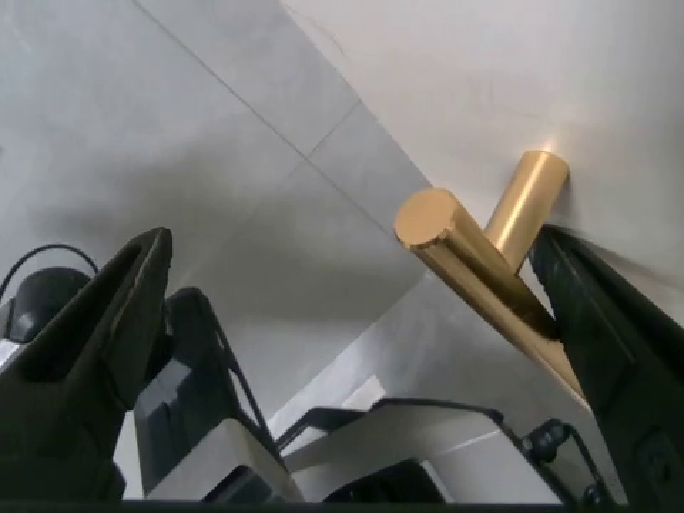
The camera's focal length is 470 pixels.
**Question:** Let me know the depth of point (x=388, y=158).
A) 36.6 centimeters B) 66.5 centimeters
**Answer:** B

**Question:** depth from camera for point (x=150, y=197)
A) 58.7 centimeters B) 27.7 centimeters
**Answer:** A

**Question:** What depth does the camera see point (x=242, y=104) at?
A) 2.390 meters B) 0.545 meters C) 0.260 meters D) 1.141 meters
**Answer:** B

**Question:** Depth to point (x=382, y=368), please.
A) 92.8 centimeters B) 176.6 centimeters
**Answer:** A

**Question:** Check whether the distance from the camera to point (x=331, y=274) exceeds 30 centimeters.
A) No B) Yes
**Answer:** B

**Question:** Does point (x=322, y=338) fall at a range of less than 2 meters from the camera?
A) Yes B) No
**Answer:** A

